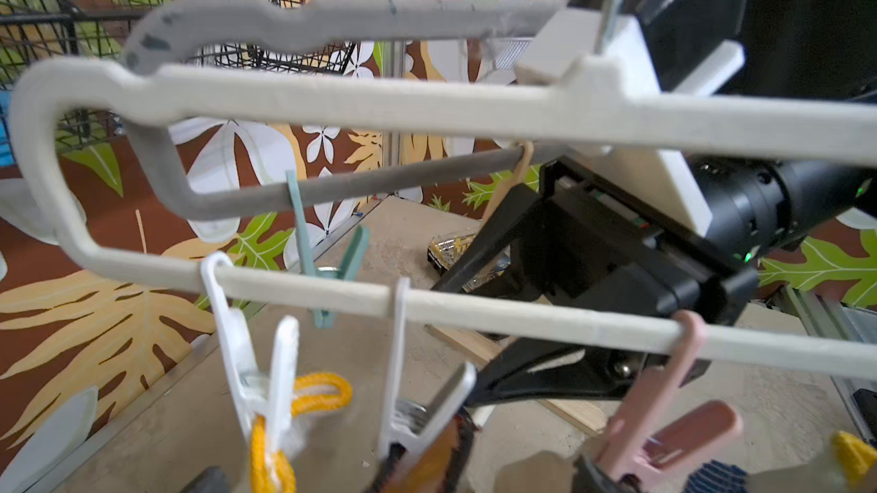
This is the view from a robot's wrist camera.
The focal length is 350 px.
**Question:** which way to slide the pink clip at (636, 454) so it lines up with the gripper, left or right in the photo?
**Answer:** Left

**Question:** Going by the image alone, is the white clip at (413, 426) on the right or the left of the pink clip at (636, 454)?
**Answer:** Left

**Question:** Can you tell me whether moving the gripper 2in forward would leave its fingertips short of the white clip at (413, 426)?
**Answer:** No

